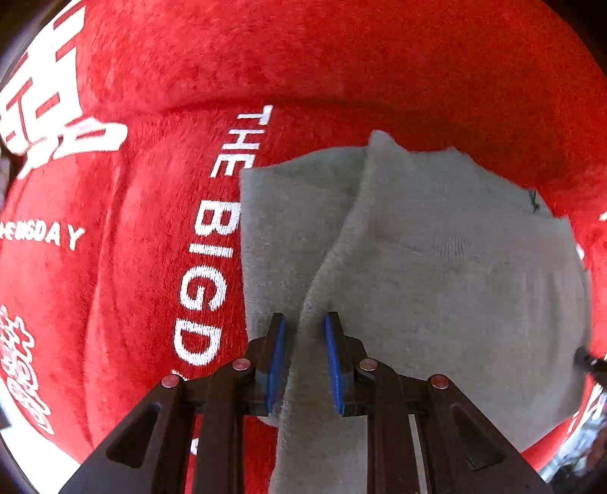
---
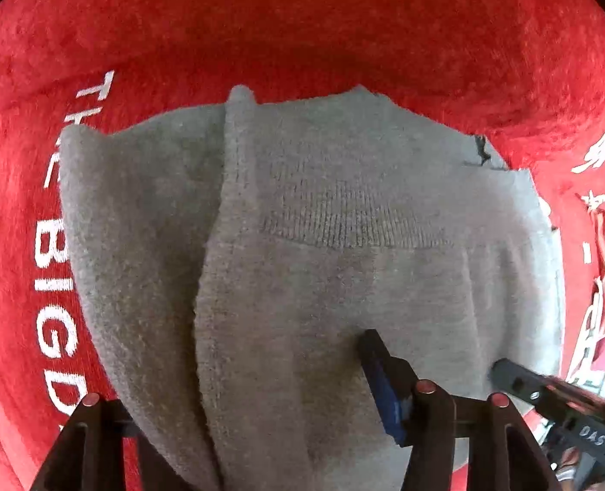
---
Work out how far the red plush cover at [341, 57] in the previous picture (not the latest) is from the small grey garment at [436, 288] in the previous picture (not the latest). 17.3 centimetres
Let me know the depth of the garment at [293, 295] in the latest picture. 11.2 centimetres
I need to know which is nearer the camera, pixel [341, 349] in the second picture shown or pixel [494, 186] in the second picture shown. pixel [341, 349] in the second picture shown
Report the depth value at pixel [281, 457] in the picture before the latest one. 9.6 centimetres
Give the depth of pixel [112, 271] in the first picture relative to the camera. 15.2 centimetres
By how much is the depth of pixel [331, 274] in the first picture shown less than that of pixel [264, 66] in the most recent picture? 2.8 centimetres
